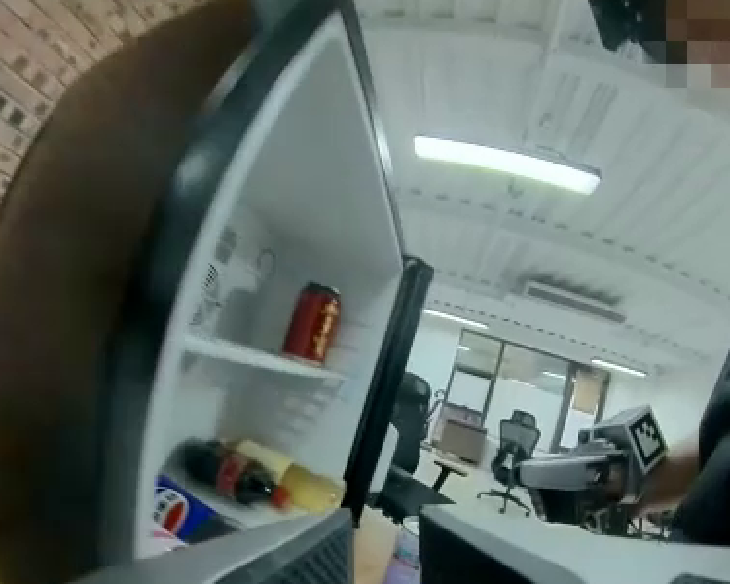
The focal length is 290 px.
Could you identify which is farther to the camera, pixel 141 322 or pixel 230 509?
pixel 230 509

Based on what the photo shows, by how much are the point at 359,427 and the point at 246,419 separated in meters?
0.20

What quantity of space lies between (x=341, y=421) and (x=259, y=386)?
0.15 meters

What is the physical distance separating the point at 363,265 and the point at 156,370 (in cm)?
43.0

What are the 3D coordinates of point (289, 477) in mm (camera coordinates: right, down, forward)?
(-114, 265, 362)

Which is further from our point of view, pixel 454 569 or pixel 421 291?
pixel 421 291

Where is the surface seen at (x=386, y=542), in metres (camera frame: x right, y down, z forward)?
(0.042, 0.507, 0.460)

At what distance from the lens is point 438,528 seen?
73mm

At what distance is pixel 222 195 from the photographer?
0.348 ft

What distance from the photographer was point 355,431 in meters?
0.43

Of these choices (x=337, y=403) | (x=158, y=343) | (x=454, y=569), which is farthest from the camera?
(x=337, y=403)

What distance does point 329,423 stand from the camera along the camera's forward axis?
1.437 ft

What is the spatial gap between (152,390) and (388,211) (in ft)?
1.28

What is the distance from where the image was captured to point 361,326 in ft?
1.57

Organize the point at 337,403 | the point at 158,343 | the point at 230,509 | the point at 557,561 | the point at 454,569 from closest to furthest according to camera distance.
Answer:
the point at 557,561, the point at 454,569, the point at 158,343, the point at 230,509, the point at 337,403

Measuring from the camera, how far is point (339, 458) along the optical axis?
16.64 inches

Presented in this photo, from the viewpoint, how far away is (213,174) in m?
0.11

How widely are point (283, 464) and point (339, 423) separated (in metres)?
0.11

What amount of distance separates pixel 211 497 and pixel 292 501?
116 mm

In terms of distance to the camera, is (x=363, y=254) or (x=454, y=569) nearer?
(x=454, y=569)

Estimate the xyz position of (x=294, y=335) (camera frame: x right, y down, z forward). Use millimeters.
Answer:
(-103, 62, 421)

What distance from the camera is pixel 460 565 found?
0.06m

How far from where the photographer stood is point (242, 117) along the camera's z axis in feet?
0.38
